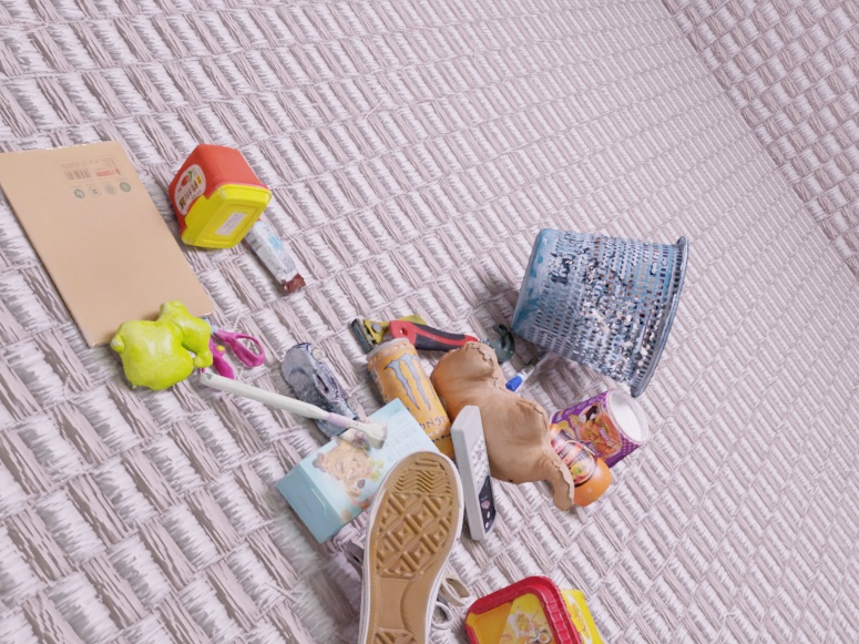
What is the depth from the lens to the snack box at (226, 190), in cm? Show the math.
Edge pixels: (218, 144), (218, 249)
Actual span parallel to the image plane ≈ 10.9 cm
Span in the image = 249 - 144 = 105 px
Focal length ≈ 1020 px
Distance = focal length · actual span / span in the image = 1020 · 10.9 / 105 = 105.9 cm
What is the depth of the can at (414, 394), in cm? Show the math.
Edge pixels: (391, 339), (449, 457)
Actual span parallel to the image plane ≈ 14.7 cm
Span in the image = √((449 - 391)² + (457 - 339)²) = 131 px
Distance = focal length · actual span / span in the image = 1020 · 14.7 / 131 = 114.5 cm
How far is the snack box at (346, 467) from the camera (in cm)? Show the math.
Edge pixels: (296, 514), (414, 419)
Actual span parallel to the image plane ≈ 15.3 cm
Span in the image = √((414 - 296)² + (514 - 419)²) = 151 px
Distance = focal length · actual span / span in the image = 1020 · 15.3 / 151 = 103.4 cm
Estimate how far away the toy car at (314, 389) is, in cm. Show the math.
Edge pixels: (288, 349), (342, 431)
Actual span parallel to the image plane ≈ 10.1 cm
Span in the image = √((342 - 288)² + (431 - 349)²) = 98 px
Distance = focal length · actual span / span in the image = 1020 · 10.1 / 98 = 105.1 cm
